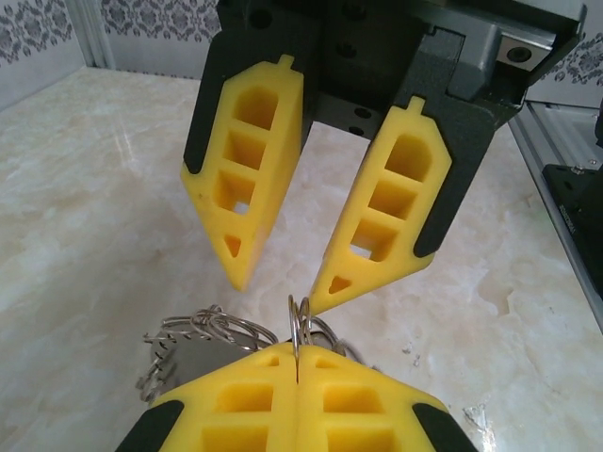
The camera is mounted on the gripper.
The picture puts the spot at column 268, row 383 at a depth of 72mm.
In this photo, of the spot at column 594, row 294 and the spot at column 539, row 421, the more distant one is the spot at column 594, row 294.
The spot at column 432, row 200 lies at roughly 96mm from the camera.
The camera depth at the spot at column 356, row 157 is 451mm.
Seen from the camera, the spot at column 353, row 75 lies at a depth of 121mm.
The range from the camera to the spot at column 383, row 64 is 110mm.
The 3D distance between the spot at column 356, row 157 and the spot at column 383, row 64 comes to 347mm.
